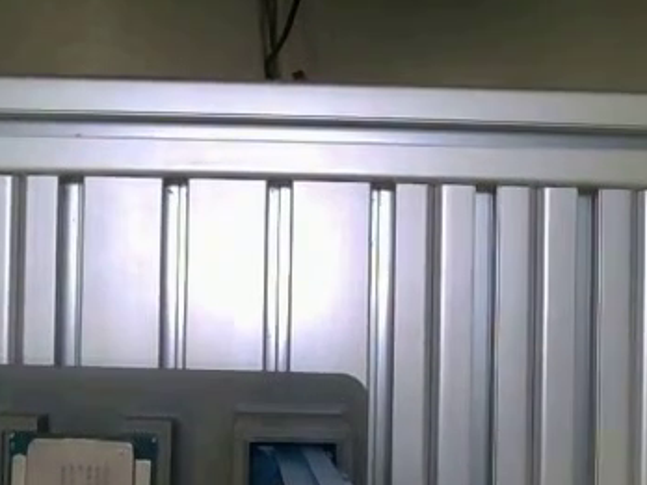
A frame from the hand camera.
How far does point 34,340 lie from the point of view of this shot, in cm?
Roughly 26.7 cm.
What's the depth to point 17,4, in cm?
Somewhere near 113.6 cm.
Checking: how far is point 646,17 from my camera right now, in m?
Close to 1.201 m.
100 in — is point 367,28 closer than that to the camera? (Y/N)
Y
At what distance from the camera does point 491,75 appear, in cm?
Around 116.5 cm.
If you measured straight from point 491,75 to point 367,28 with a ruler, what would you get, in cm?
It's about 20.4 cm.
